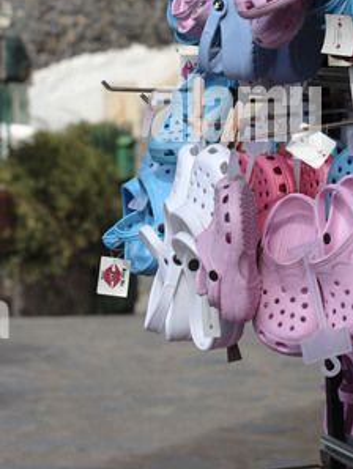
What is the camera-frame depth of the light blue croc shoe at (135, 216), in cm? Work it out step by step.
Opposite edges: (151, 159), (130, 271)
Real size across the line of sight ≈ 20.3 cm
Size in the image = sqrt((151 - 130)^2 + (271 - 159)^2) = 114 px
Focal length ≈ 1220 px
Distance from the camera = focal length * real size / size in the image = 1220 * 20.3 / 114 = 217.2 cm
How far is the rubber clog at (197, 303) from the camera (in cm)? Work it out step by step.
Opposite edges: (174, 236), (237, 344)
Real size across the line of sight ≈ 19.9 cm
Size in the image = sqrt((237 - 174)^2 + (344 - 236)^2) = 125 px
Distance from the camera = focal length * real size / size in the image = 1220 * 19.9 / 125 = 194.2 cm
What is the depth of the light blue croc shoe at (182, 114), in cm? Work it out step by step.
Opposite edges: (217, 75), (171, 164)
Real size across the line of sight ≈ 17.6 cm
Size in the image = sqrt((217 - 171)^2 + (164 - 75)^2) = 100 px
Distance from the camera = focal length * real size / size in the image = 1220 * 17.6 / 100 = 214.7 cm
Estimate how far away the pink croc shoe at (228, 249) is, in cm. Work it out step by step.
Opposite edges: (224, 177), (231, 321)
Real size across the line of sight ≈ 21.4 cm
Size in the image = sqrt((231 - 224)^2 + (321 - 177)^2) = 144 px
Distance from the camera = focal length * real size / size in the image = 1220 * 21.4 / 144 = 181.3 cm
